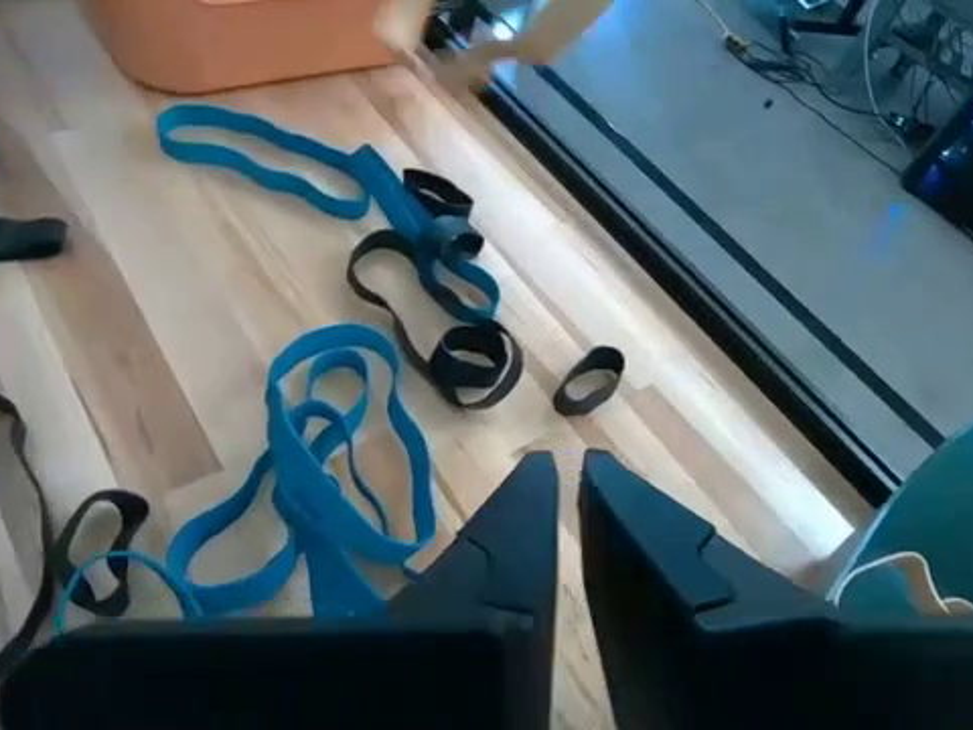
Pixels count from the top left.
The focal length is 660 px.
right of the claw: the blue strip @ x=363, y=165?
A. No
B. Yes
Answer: A.
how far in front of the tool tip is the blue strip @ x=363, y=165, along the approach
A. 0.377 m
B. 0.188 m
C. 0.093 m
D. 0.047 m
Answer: A.
